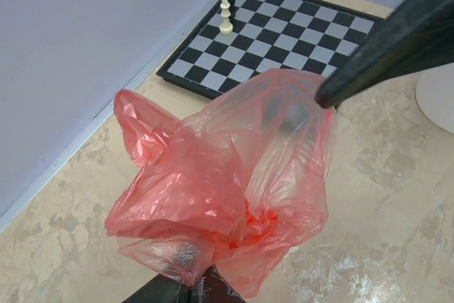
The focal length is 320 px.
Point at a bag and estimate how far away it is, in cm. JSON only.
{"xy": [227, 193], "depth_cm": 12.8}
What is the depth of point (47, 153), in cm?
54.3
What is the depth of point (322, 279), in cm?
43.2
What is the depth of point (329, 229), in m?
0.460
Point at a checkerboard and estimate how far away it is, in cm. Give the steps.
Location: (300, 34)
Edges: (169, 58), (377, 18)
Apparent size = √((377 − 169)² + (58 − 18)²) = 212 px
True size ≈ 40.6 cm
Distance from the camera = focal length × true size ÷ apparent size = 320 × 40.6 ÷ 212 = 61.3 cm
